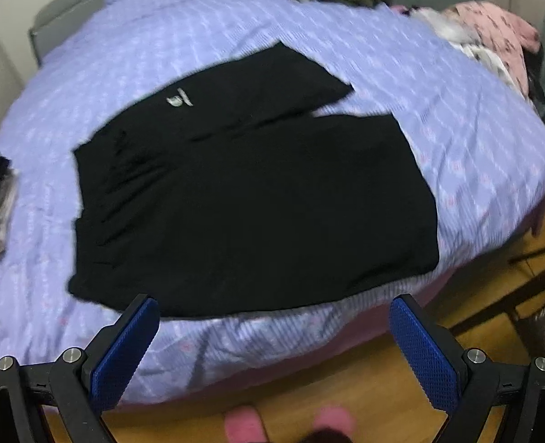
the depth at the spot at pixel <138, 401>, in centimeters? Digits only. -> 34.6
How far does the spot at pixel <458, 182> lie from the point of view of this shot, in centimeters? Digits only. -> 34.9
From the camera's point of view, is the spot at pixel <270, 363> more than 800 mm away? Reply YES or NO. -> NO
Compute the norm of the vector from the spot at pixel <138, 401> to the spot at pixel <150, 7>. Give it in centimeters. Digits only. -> 159.4
